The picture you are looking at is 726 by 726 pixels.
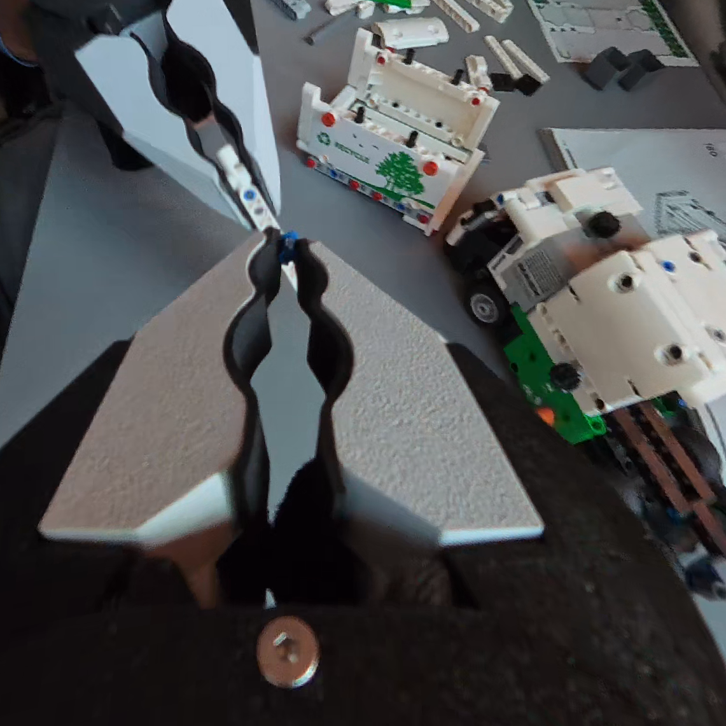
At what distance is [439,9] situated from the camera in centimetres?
40.6

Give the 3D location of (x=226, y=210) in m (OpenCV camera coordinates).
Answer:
(-0.056, -0.063, 0.196)

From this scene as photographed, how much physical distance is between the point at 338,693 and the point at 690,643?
38 mm

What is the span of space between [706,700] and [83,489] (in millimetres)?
72

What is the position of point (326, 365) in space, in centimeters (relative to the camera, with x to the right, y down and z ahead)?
(-0.8, -0.1, 10.6)

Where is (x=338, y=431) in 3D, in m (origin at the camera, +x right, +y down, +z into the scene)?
(-0.004, 0.009, 0.080)

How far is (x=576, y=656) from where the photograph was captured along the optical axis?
0.196 ft

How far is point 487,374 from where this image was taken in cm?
9.3

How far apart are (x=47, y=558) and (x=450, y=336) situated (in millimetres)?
261

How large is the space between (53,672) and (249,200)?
17.1cm

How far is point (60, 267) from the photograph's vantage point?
24.8cm

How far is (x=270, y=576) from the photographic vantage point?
228 millimetres

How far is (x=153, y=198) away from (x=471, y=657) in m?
0.29

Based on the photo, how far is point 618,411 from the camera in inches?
10.95

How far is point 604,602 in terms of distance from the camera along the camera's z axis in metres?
0.07

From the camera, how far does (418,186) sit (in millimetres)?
290

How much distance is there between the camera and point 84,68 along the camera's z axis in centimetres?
18.1

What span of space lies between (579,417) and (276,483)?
0.478ft
